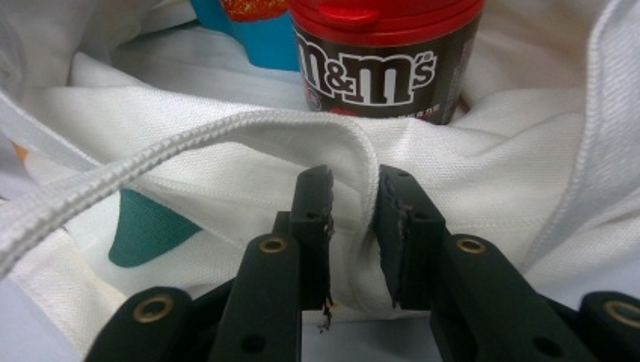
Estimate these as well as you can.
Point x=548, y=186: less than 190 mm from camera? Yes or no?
Yes.
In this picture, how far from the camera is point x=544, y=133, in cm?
11 cm.
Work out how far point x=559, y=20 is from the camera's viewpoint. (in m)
0.14 m.
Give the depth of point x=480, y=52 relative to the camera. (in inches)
6 in.
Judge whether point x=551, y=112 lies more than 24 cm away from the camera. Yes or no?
No.
